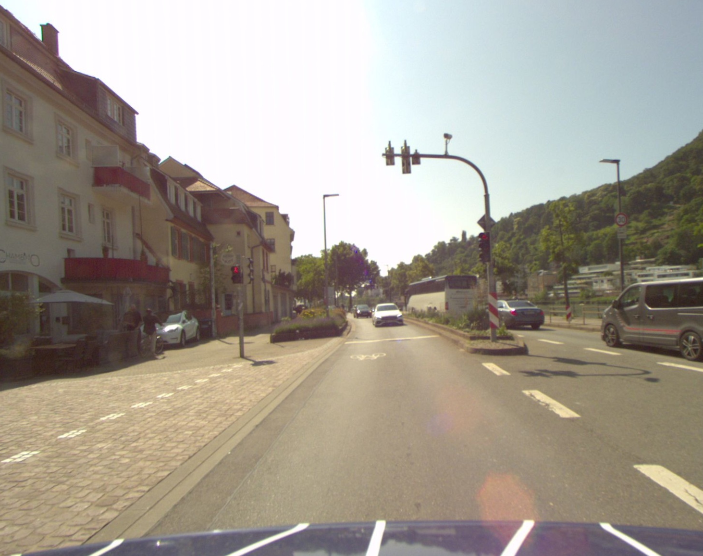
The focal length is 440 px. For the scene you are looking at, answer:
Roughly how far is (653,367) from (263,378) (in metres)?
8.85

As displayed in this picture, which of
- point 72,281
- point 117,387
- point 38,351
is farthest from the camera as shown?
point 72,281

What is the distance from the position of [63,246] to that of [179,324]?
555 cm

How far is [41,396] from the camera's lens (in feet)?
31.0

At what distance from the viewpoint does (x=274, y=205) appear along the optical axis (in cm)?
5820

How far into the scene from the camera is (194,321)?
2234cm

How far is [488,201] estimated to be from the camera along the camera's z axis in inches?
473

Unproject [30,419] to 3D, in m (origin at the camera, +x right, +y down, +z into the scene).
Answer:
(-5.00, 2.23, 7.11)

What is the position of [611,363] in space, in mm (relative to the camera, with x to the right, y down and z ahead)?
(6276, 2071, 10007)

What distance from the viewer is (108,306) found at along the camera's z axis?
1602cm

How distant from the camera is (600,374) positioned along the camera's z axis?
8589 millimetres

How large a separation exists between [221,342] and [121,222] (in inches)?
330

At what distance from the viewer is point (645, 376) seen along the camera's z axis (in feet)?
27.1

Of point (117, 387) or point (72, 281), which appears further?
point (72, 281)

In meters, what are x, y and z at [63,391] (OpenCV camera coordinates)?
(-6.25, 2.50, 9.90)

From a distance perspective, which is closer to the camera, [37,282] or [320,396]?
[320,396]

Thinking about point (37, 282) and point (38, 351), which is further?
point (37, 282)

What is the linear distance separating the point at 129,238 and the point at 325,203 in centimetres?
1096

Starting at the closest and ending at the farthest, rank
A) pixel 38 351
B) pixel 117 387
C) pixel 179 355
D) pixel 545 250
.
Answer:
pixel 117 387
pixel 38 351
pixel 179 355
pixel 545 250

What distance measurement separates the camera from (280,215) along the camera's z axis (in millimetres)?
58216

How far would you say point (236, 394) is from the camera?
325 inches

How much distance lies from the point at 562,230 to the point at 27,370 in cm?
2584

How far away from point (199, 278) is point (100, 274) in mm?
11858
